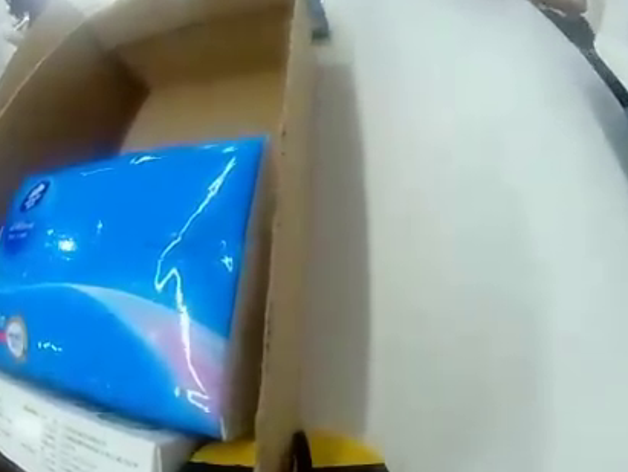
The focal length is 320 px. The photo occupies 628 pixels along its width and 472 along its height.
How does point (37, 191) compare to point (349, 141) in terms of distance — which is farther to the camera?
point (349, 141)

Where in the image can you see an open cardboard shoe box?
(286, 196)

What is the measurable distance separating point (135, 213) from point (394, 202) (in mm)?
121

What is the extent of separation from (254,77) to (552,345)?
0.822 feet

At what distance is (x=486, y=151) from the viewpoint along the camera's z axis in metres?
0.176

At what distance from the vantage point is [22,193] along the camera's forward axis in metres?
0.109

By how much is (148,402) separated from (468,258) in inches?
5.77

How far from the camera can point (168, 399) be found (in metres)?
0.073

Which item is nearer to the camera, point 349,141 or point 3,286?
point 3,286

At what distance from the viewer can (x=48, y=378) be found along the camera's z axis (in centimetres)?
7.2

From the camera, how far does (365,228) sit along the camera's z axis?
0.157 m

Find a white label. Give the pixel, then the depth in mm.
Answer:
(57, 433), 58 mm

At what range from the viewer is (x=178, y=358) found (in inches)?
3.02

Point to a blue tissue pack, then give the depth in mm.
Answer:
(133, 271), 86 mm

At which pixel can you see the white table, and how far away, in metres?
(494,257), 0.146 metres

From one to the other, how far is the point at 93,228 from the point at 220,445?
0.084 meters

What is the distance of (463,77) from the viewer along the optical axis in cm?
21.2

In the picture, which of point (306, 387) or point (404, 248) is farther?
point (404, 248)

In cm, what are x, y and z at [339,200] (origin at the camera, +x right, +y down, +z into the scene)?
(1.3, -1.8, 16.6)

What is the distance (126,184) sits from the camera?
10.2cm

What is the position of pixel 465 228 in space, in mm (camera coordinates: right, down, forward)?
(78, -6, 154)
